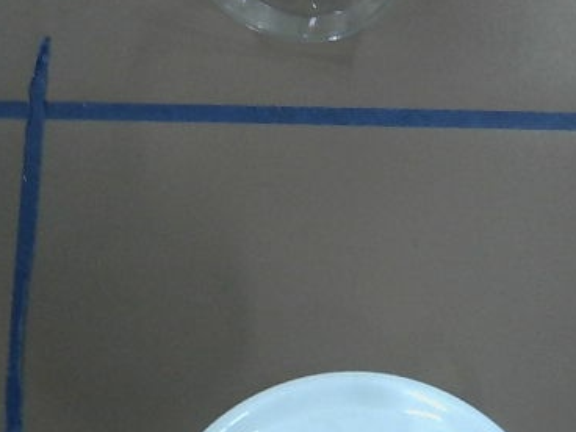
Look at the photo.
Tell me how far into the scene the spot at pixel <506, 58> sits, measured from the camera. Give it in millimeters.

Approximately 388mm

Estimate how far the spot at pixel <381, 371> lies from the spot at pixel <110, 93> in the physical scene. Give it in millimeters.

Approximately 204mm

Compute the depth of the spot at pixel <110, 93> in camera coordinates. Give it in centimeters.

Approximately 39.6cm

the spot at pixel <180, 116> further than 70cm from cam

No

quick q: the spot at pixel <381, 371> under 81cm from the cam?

Yes

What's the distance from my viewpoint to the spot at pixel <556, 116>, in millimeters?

Approximately 381mm

